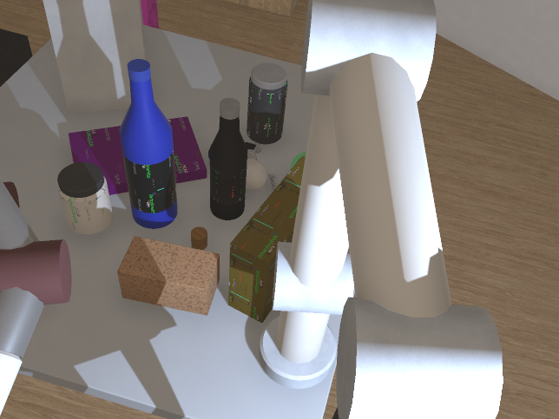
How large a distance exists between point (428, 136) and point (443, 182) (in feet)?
0.949

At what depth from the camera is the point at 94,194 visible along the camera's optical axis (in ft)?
3.122

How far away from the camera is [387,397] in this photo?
0.364 m

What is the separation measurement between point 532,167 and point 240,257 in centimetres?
215.0

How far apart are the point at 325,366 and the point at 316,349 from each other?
0.033 meters

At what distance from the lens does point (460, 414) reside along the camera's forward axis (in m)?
0.369

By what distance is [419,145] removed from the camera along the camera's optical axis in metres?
0.428

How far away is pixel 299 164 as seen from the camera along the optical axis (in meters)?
0.937

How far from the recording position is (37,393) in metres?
1.789

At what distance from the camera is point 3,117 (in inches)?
46.47

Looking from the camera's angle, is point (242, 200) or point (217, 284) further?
point (242, 200)

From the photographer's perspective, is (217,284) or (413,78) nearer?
(413,78)

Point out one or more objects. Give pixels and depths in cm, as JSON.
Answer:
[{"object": "cylinder", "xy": [199, 238], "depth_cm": 98.4}, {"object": "jar", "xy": [266, 102], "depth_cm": 110.7}, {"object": "bulb", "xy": [254, 173], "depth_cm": 106.8}]

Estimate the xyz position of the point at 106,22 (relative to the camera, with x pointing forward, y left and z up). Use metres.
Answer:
(1.078, 0.302, 0.328)

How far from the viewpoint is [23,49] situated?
7.075ft

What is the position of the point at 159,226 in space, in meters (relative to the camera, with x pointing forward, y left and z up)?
(1.028, 0.201, -0.029)

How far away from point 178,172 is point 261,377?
411 millimetres

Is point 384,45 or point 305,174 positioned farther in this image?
point 305,174
